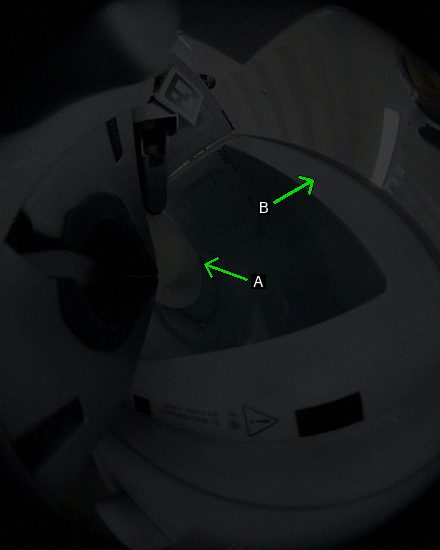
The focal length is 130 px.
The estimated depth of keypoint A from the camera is 32.5cm.
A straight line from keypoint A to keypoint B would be 28.7cm long.
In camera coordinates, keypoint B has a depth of 5.6cm.
